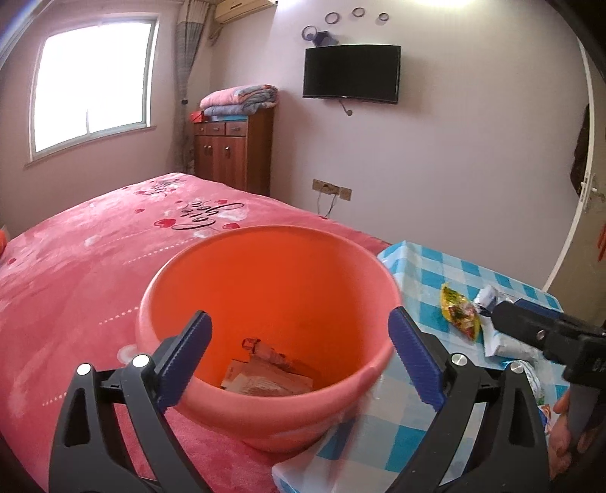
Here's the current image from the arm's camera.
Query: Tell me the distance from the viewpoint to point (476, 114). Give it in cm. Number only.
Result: 90.8
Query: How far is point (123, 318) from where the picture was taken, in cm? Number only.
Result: 37.5
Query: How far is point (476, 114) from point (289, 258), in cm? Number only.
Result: 147.8
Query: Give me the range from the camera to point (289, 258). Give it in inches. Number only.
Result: 10.8
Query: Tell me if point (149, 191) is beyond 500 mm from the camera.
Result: Yes.
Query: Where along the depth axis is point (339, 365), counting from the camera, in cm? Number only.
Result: 25.5
